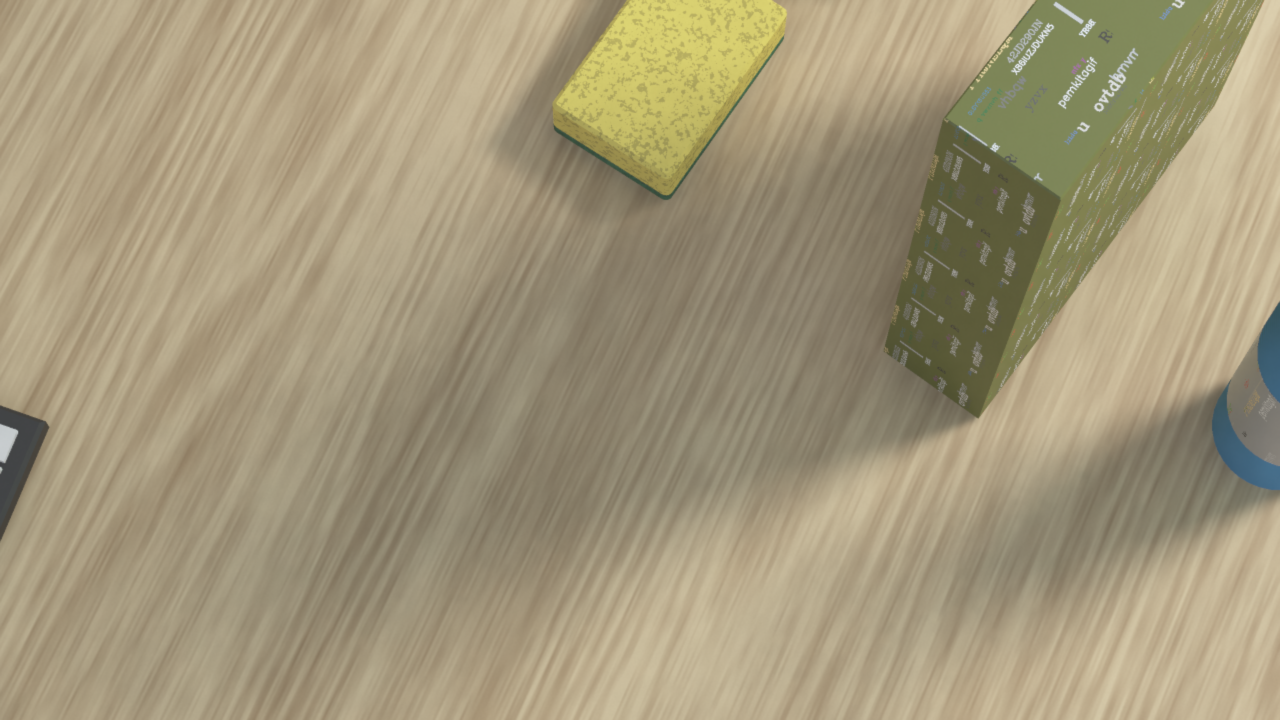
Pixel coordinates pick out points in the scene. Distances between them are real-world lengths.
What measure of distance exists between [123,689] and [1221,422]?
0.521 metres

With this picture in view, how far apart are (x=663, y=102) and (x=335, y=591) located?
27.7 cm

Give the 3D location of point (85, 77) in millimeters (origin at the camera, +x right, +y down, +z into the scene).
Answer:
(-269, -137, 1575)

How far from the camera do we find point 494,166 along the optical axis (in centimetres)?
156.2

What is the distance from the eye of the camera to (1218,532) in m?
1.511

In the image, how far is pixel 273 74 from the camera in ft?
5.169

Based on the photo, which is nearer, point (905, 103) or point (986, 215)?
point (986, 215)

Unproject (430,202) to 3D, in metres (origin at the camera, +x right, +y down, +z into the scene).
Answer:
(-0.101, -0.076, 1.557)

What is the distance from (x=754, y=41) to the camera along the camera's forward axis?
154.6cm

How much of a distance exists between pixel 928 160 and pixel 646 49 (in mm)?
147

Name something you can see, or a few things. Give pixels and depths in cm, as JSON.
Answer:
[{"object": "sponge", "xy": [666, 83], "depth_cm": 154.0}]

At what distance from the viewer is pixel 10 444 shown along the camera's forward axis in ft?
4.932

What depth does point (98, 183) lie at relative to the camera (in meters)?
1.559

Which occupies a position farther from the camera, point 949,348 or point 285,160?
point 285,160

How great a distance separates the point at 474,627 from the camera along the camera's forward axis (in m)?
1.496

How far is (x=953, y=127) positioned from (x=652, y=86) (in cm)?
31.9

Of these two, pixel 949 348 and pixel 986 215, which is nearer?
pixel 986 215

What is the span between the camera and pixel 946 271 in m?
1.385
